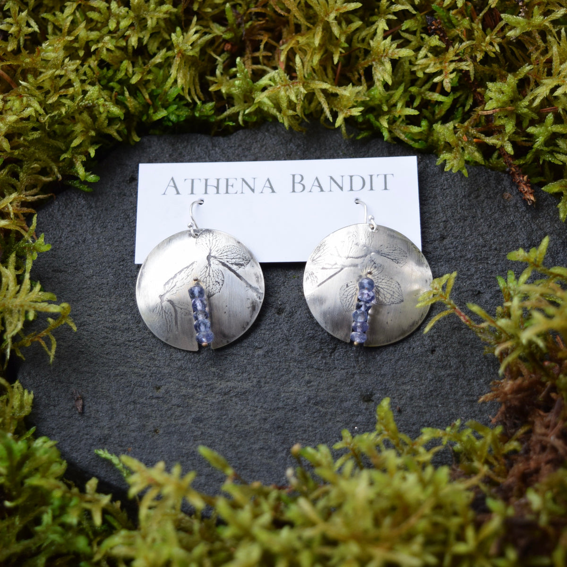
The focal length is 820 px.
<question>Compute the real length of the white business card. A rough figure will do.</question>
<answer>0.07 m</answer>
<question>How much jaw opening does the silver earring at pixel column 199, row 288 require? A rough figure will do.</question>
<answer>0.03 m</answer>
<question>Please tell me the depth of the white business card as seen from the camera. A rough figure will do.</question>
<answer>0.21 m</answer>
<question>How far away from the viewer does the brown twig at pixel column 519, row 177 sit? A rough figure will do.</question>
<answer>0.21 m</answer>
